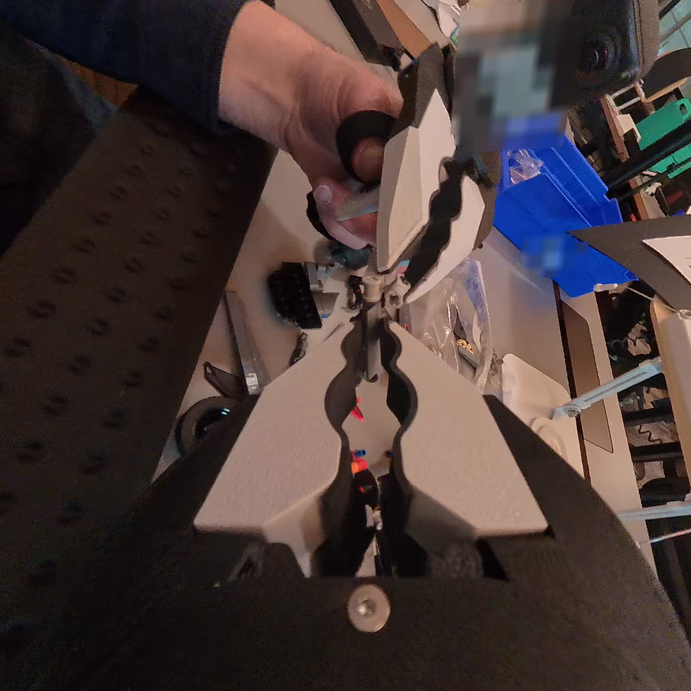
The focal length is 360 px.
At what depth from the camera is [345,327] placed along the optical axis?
125 millimetres

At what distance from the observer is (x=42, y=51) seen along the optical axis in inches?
13.40

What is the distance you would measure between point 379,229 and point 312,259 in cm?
18.9

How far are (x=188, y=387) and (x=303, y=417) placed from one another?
17.0 centimetres

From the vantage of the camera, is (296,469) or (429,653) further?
(296,469)

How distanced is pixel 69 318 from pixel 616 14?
293 millimetres

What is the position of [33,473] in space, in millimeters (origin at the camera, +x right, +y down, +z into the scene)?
(-134, 56, 165)

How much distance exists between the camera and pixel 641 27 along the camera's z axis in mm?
154

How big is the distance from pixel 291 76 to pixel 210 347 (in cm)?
17.3

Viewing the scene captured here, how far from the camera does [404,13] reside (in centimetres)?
55.5

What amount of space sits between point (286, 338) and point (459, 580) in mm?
244

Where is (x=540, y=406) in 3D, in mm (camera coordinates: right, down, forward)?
(257, 79, 449)

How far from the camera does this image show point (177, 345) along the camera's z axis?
219 millimetres

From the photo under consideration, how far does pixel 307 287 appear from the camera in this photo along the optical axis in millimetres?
292

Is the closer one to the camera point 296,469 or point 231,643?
point 231,643

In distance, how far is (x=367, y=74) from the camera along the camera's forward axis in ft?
0.663

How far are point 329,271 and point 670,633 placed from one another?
0.932 ft

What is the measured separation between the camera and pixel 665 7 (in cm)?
109.2

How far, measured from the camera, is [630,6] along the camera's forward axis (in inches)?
5.94

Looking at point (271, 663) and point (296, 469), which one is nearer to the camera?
point (271, 663)

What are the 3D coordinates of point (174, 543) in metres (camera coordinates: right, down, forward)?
(-0.029, 0.033, 0.062)
